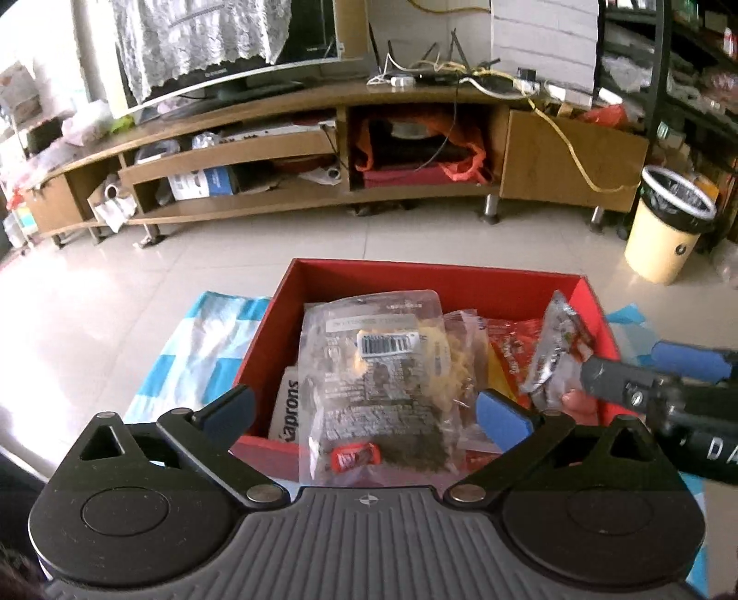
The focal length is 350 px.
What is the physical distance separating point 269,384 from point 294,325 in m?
0.068

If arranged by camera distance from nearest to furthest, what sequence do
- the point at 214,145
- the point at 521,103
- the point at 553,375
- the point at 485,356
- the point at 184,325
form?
1. the point at 553,375
2. the point at 485,356
3. the point at 184,325
4. the point at 521,103
5. the point at 214,145

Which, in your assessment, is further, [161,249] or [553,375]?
[161,249]

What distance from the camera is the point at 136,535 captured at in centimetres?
4.0

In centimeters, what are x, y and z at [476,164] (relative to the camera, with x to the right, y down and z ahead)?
(26.6, -36.6, 77.5)

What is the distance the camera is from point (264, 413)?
25.1 cm

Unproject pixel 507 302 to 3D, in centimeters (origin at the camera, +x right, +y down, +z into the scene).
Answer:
(13.3, -0.9, 31.5)

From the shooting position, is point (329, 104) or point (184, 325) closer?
point (184, 325)

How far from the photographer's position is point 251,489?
0.198 ft

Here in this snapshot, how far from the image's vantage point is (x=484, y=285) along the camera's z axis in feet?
1.006

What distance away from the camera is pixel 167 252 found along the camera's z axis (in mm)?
990

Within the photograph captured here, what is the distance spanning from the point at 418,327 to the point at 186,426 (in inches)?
7.24

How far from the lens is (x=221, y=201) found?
3.056ft

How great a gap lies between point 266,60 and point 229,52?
0.420 ft

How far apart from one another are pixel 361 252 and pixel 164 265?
2.048 ft

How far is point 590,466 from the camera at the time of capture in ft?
0.198

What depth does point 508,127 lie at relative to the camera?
2.285ft

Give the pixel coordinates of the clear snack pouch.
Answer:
(378,393)

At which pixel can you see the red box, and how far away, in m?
[433, 277], 0.309 m
